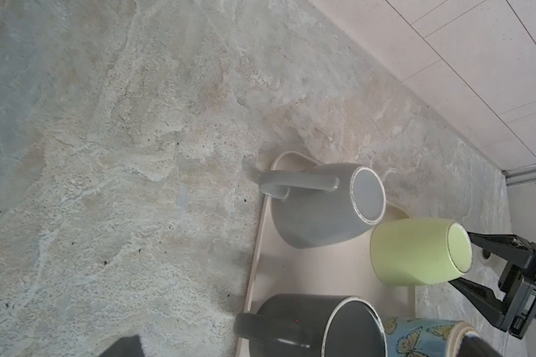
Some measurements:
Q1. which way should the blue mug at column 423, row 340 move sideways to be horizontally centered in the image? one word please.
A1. Left

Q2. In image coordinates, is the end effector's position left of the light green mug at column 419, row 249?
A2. Yes

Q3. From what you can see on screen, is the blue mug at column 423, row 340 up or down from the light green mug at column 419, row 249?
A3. Down

